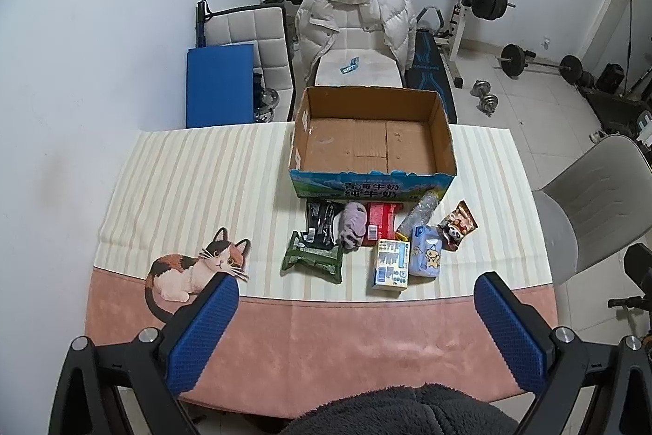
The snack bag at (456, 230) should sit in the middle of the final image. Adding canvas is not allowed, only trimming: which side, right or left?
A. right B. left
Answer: B
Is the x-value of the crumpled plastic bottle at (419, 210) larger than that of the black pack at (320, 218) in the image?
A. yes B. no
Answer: A
